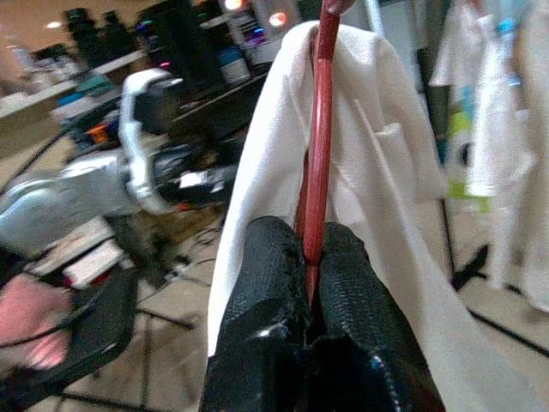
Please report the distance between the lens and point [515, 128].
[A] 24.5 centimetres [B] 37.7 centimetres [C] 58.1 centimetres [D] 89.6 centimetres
[C]
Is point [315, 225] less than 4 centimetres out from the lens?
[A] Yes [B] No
[B]
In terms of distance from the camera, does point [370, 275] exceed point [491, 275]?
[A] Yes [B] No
[B]
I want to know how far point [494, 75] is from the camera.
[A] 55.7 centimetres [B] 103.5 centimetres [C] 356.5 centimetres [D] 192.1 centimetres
[A]
